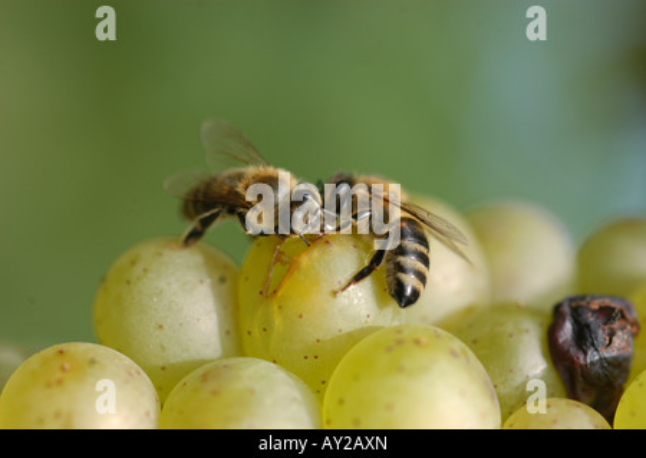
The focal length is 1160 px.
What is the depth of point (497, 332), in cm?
12.3
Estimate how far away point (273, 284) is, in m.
0.121
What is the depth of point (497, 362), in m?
0.121
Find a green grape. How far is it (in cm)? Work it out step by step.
Pixel: (409, 384)
Endpoints: (330, 382), (493, 386)
Size in pixels = √((493 − 330)² + (386 − 382)²) = 163 px
Actual size ≈ 1.5 cm
Distance = focal length × actual size / size in pixels = 1160 × 1.5 / 163 = 10.7 cm
